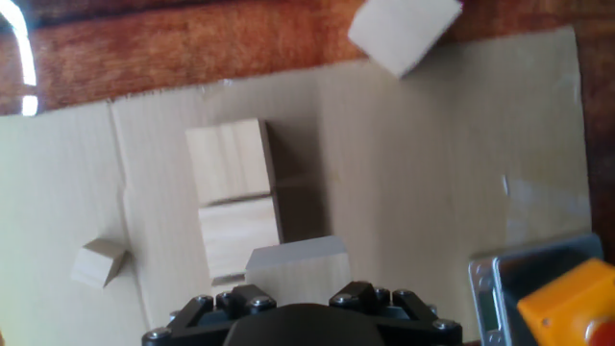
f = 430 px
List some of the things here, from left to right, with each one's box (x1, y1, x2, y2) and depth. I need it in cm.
- cardboard sheet: [0, 28, 590, 346], 41.0 cm
- orange plastic object: [518, 259, 615, 346], 33.7 cm

